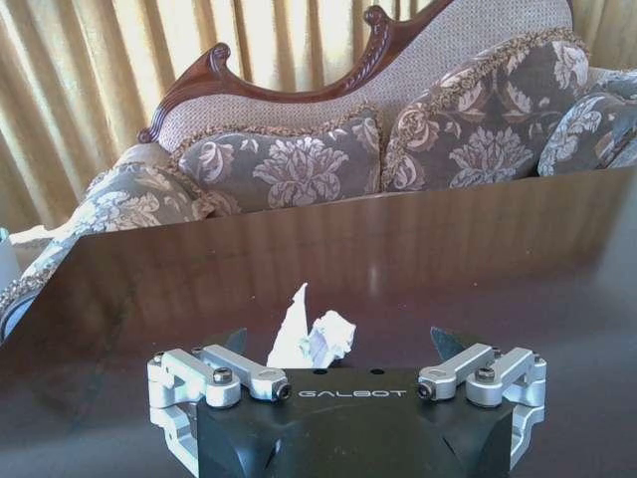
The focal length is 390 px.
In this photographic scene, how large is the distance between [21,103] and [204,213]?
121.0 cm

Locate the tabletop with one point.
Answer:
(418, 278)

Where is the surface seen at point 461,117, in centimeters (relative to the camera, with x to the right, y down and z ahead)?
(47.1, -42.1, 129.3)

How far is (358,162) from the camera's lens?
131.7 cm

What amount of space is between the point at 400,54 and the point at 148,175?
990 mm

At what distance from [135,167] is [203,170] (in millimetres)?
197

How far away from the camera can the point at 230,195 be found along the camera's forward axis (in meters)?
1.248

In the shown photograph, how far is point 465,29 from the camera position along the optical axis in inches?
54.79

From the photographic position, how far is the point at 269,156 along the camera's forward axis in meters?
1.256

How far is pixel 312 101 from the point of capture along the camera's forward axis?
4.763 ft

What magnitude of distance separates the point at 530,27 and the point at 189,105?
1.242 meters

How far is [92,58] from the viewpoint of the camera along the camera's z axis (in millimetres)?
1730

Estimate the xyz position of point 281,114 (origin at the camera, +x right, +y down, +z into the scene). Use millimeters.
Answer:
(-137, -469, 1411)

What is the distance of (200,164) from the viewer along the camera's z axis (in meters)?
1.208

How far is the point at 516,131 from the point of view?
1.312m

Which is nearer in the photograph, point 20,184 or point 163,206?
point 163,206

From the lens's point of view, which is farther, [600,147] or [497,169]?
[497,169]

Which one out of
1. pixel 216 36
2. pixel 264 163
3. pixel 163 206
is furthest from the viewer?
pixel 216 36
